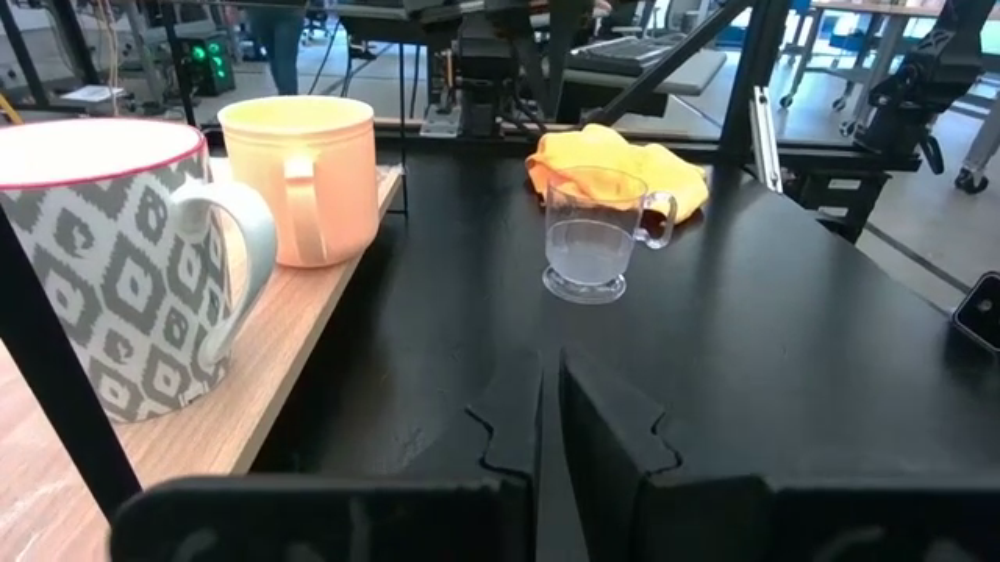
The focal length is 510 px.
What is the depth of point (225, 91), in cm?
462.6
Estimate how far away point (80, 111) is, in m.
4.04
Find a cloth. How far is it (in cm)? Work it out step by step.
Position in the image: (596, 147)
Edge pixels: (531, 155), (705, 185)
Apparent size = √((705 − 531)² + (185 − 155)²) = 177 px
Physical size ≈ 19.9 cm
Distance = focal length × physical size / apparent size = 510 × 19.9 / 177 = 57.3 cm
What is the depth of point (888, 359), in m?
0.34
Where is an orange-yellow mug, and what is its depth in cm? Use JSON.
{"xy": [300, 138], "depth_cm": 26.2}
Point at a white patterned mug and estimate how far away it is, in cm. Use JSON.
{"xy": [110, 195], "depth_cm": 14.1}
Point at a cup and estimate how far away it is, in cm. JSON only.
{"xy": [605, 225], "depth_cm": 37.1}
